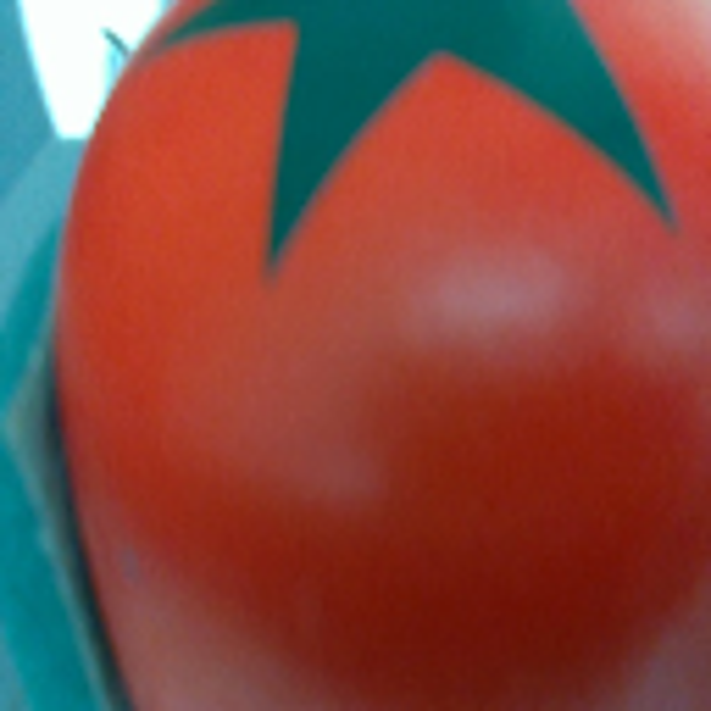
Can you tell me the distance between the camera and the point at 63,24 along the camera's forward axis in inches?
6.99
